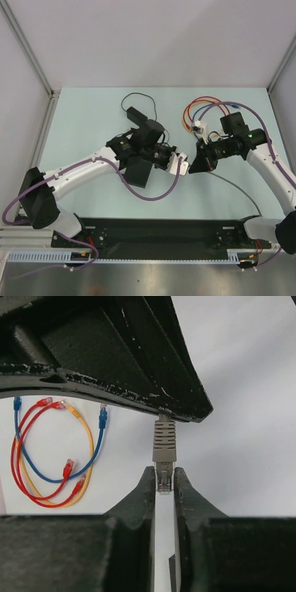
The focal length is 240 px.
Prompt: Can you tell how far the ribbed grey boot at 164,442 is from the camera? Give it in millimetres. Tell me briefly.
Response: Close to 120 mm.

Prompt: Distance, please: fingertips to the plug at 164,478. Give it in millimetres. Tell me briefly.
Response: Estimated at 26 mm.

